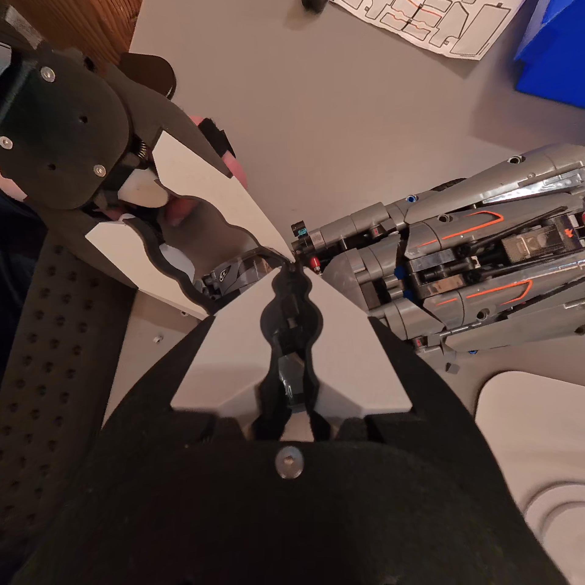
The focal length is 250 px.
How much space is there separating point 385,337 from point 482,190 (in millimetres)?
140

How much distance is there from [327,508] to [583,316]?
19.3 cm

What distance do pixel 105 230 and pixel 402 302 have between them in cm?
18.1

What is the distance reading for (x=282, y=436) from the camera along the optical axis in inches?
8.62

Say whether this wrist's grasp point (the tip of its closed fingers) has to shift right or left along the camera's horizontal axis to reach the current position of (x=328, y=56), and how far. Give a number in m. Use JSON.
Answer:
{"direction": "right", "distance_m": 0.035}

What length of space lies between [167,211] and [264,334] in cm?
17.7

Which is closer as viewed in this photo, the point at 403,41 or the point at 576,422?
the point at 576,422

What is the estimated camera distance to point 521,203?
150 millimetres

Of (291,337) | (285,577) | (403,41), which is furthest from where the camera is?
(403,41)

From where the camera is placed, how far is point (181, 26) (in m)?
0.263

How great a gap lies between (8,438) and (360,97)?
1.500ft

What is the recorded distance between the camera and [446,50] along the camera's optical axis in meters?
0.225

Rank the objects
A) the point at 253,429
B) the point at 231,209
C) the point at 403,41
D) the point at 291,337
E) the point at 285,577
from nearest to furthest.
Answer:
the point at 285,577, the point at 231,209, the point at 291,337, the point at 253,429, the point at 403,41

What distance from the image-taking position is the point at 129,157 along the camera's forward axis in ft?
0.436

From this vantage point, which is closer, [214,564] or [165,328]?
[214,564]

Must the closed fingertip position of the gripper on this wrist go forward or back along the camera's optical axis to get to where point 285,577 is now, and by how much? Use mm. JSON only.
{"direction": "back", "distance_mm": 116}

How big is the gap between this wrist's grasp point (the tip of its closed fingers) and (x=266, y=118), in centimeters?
18.6

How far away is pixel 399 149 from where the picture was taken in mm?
228

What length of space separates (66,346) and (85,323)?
1.07 inches

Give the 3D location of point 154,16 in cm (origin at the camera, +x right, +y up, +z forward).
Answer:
(-15.0, 30.0, 26.7)

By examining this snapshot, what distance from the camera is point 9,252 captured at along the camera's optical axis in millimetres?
339

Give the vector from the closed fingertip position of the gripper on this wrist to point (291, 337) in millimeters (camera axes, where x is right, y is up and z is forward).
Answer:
(-1, -47, 21)

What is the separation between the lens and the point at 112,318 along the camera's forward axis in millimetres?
233

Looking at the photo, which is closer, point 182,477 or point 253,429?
point 182,477

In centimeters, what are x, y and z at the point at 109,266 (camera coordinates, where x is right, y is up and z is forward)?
(-11.2, 1.6, 15.0)

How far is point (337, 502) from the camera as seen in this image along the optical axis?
4.4 centimetres

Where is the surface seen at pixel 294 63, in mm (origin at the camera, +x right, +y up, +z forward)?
(2, 230, 246)
